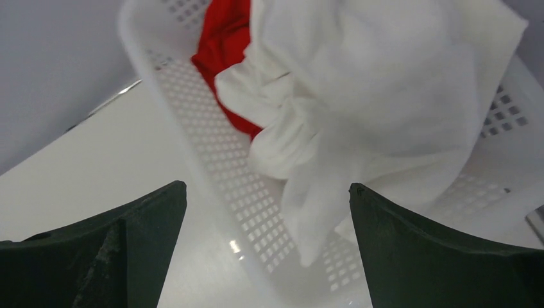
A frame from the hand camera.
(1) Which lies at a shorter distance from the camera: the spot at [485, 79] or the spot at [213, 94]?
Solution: The spot at [485, 79].
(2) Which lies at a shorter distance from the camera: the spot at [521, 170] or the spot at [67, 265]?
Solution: The spot at [67, 265].
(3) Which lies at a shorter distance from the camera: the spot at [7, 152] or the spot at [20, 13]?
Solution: The spot at [20, 13].
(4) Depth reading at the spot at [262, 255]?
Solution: 242 mm.
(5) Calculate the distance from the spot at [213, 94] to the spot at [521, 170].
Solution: 296 mm.
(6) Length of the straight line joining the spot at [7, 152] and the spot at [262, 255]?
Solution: 413 mm.
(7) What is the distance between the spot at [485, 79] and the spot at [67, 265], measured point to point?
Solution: 294 mm.
